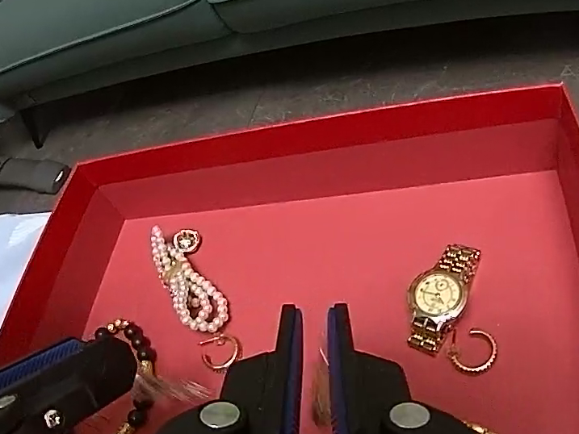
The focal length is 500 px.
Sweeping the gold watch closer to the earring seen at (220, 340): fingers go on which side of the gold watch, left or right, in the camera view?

right

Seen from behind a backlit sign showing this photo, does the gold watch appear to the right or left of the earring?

left

